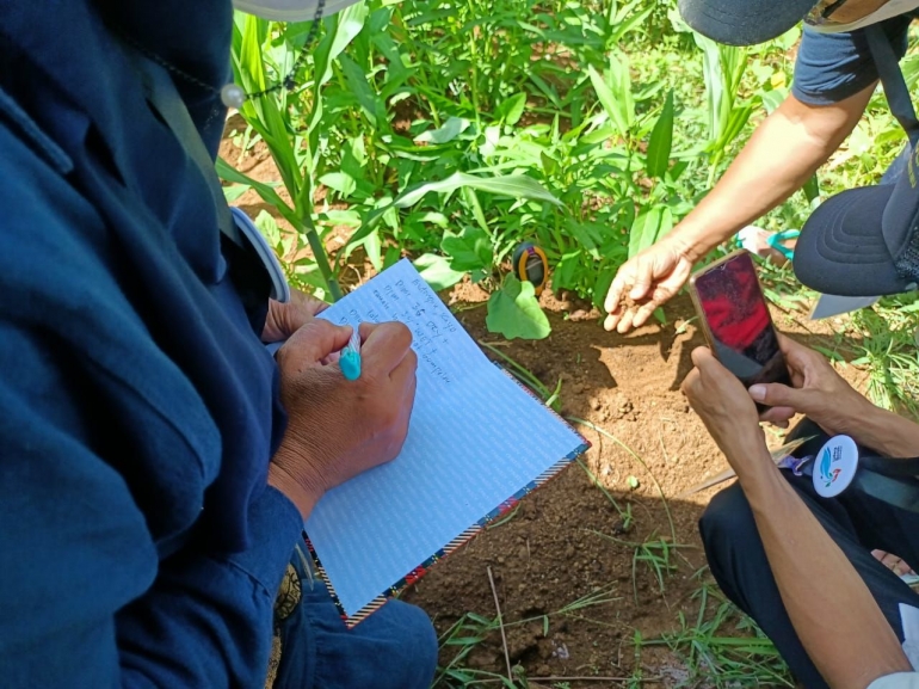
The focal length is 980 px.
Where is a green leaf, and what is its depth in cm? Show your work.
Location: (454, 184)
Opposite edges: (351, 237), (537, 182)
Size in pixels = √((537 - 351)² + (237 - 182)²) = 194 px
Physical size ≈ 21.2 cm
Depth = focal length × physical size / size in pixels = 980 × 21.2 / 194 = 107.1 cm
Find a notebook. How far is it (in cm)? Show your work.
Location: (437, 454)
Opposite edges: (355, 622), (469, 339)
Size in pixels = √((469 - 355)² + (622 - 339)²) = 305 px
Physical size ≈ 25.5 cm
Depth = focal length × physical size / size in pixels = 980 × 25.5 / 305 = 81.9 cm
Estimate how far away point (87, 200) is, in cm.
53.1
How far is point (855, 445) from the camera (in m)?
0.98
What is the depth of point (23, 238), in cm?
49.0
